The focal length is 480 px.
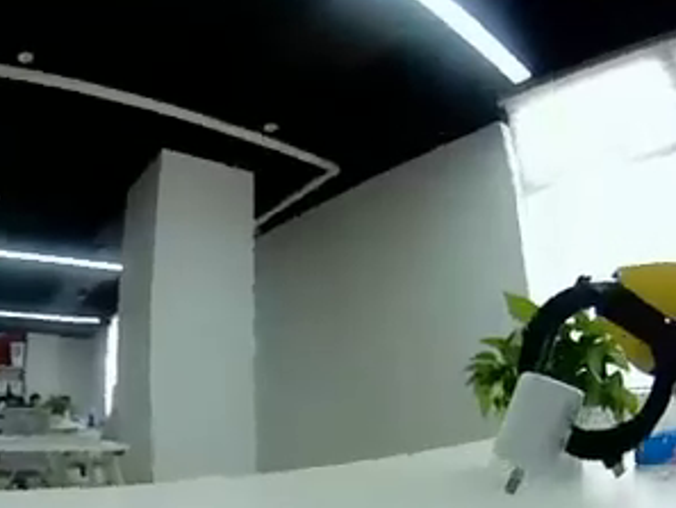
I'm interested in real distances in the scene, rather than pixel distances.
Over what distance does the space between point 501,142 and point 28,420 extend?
380.1 cm

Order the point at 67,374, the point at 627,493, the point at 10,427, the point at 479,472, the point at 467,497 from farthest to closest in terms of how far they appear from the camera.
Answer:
1. the point at 67,374
2. the point at 10,427
3. the point at 479,472
4. the point at 467,497
5. the point at 627,493

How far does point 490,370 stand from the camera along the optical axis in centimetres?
99.2

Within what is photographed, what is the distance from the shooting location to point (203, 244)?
3.091m

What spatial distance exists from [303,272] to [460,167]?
1560 mm

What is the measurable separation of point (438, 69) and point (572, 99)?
79.5 centimetres

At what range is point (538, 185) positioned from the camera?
254.6 cm

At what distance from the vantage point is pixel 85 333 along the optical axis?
16.417ft

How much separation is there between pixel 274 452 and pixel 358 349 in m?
1.239

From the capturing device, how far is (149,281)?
9.261ft

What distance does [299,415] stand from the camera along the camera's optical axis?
3.565m

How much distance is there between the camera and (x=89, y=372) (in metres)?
4.860

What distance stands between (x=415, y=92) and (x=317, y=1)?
0.923 m

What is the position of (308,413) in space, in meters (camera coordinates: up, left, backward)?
(-1.201, 0.223, -3.505)

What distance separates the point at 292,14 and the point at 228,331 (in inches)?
77.08

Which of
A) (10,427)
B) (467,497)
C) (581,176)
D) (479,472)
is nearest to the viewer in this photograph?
(467,497)

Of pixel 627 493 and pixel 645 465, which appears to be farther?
pixel 645 465

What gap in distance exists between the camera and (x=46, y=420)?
2.947 meters

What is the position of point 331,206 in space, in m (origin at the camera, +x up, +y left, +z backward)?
(0.381, 0.052, -3.826)

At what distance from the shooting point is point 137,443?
2580 millimetres

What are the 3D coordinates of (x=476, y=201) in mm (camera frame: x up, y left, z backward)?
(335, -834, -2836)

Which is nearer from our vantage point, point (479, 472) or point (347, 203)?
point (479, 472)

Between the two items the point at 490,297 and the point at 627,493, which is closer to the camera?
the point at 627,493
